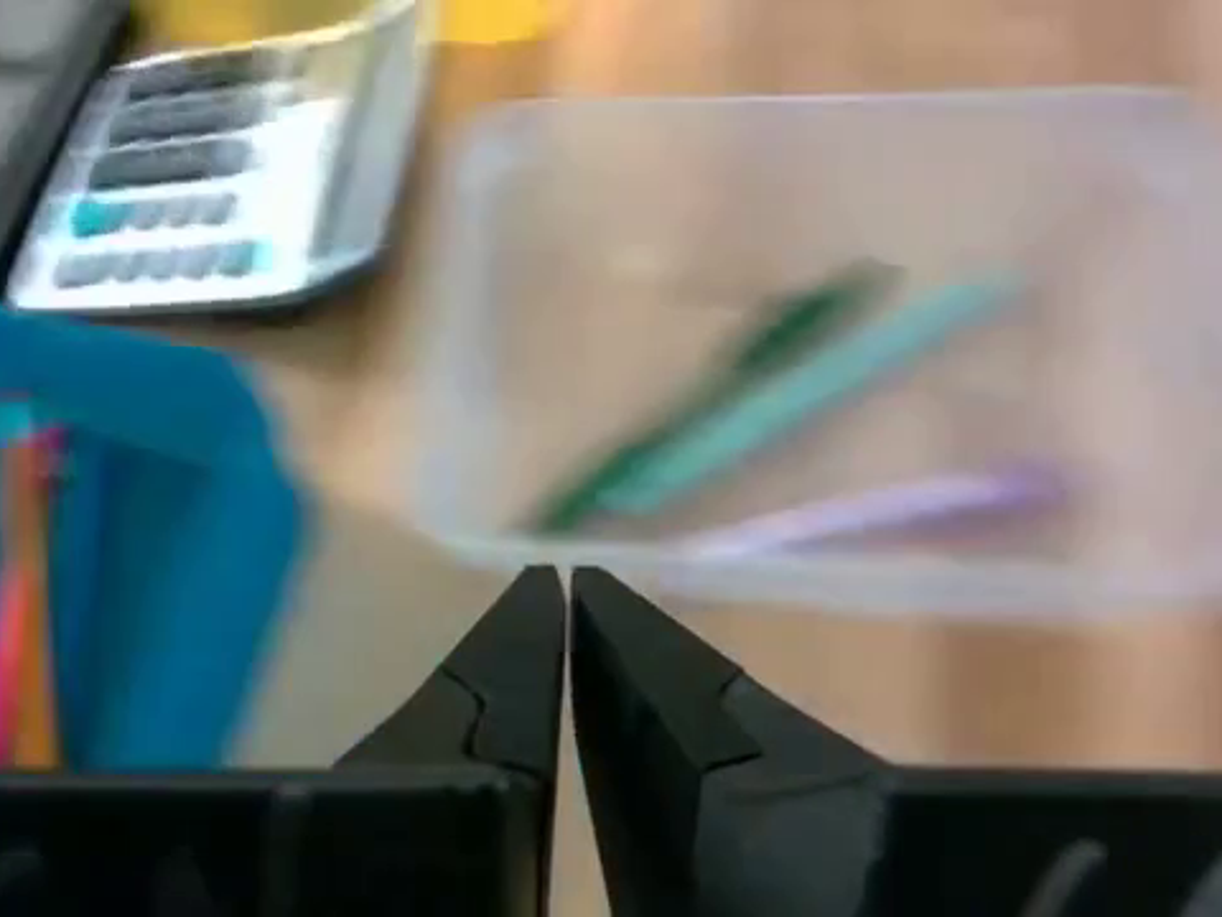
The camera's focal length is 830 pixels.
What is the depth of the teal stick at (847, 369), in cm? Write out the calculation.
Physical span ~ 14.7 cm
Endpoints: (602, 506), (1012, 278)
Span in pixels = sqrt((1012 - 602)**2 + (506 - 278)**2) = 469 px
Depth = focal length * physical span / span in pixels = 830 * 14.7 / 469 = 26.0 cm
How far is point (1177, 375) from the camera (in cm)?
23.5
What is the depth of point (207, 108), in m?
0.298
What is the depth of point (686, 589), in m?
0.232
